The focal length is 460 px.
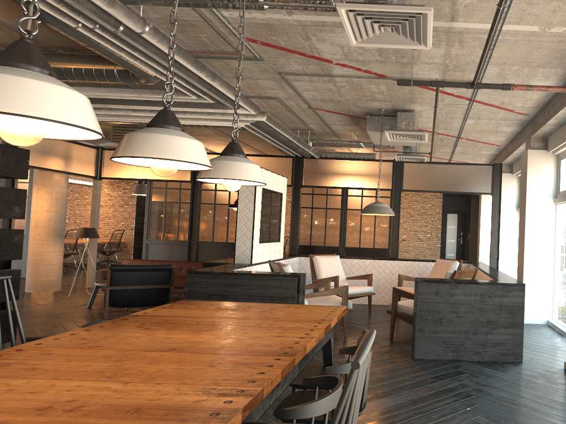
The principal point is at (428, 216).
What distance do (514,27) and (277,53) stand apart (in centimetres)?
242

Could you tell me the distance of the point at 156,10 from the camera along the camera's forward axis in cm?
387

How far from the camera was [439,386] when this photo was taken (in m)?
3.96

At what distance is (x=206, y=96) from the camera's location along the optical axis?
16.7ft

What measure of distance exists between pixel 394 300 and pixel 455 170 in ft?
13.5

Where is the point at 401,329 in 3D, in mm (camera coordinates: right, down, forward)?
(-372, 1528, 6227)

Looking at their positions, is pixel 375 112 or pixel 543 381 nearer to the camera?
pixel 543 381

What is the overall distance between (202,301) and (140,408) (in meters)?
1.97

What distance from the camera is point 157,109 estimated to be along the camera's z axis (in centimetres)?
563

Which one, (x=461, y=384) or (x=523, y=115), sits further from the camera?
(x=523, y=115)

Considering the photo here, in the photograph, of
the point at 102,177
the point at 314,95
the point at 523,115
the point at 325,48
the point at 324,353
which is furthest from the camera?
the point at 102,177

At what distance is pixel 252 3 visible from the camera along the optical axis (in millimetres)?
3217

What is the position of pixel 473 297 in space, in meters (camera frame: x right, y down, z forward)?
(0.47, 0.85, 4.83)

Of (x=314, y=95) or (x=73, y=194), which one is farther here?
(x=73, y=194)

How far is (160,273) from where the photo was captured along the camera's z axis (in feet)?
19.3

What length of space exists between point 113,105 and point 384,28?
4278 millimetres

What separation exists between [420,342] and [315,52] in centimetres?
316

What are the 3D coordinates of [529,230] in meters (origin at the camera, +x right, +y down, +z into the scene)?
(1.55, 0.21, 7.06)

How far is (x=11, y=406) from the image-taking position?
129 cm

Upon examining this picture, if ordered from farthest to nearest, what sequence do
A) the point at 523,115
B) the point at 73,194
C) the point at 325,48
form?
1. the point at 73,194
2. the point at 523,115
3. the point at 325,48

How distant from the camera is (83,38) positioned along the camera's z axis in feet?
12.1

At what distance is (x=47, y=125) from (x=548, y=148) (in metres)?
6.51

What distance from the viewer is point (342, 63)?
16.1 ft
